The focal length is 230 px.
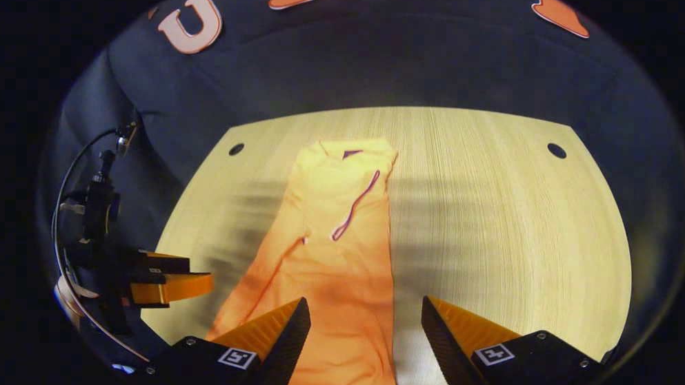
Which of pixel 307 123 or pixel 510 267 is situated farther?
pixel 307 123

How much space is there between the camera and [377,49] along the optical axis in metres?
0.374

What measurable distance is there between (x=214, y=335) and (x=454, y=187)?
0.483 meters

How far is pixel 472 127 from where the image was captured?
16.33 inches

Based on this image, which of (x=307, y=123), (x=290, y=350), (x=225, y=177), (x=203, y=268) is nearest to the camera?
(x=290, y=350)

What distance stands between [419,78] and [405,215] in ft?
1.177

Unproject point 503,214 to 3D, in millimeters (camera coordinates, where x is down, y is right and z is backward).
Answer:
(32, 240, -269)

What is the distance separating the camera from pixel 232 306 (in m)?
0.263

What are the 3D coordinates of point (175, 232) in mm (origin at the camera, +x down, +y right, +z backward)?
(100, -425, -435)

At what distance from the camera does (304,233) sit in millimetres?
321

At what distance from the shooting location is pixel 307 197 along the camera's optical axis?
372 millimetres

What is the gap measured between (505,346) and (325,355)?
0.774 ft

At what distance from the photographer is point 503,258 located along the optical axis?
22.6cm

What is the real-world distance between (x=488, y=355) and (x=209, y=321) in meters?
0.398

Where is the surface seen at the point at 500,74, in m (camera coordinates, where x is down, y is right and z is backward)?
(-0.307, 0.331, -0.324)

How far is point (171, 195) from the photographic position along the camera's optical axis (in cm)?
66.3

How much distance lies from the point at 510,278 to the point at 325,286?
248 mm

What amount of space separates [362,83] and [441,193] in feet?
1.168

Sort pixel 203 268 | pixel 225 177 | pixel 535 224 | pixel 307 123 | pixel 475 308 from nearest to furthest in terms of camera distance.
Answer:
pixel 475 308 < pixel 535 224 < pixel 203 268 < pixel 225 177 < pixel 307 123

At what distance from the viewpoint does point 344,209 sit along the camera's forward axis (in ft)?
1.106

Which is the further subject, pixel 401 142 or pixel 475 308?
pixel 401 142

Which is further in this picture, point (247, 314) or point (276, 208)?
point (276, 208)

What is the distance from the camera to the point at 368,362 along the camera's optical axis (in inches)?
7.31
